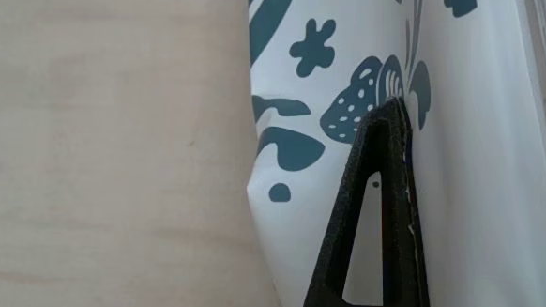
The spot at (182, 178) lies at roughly 0.219m from the camera.
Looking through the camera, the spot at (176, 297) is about 0.200m away.
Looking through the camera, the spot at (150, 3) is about 0.260m away.
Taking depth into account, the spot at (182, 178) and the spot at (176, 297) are 0.041m apart.
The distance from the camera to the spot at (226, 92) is 0.233m.
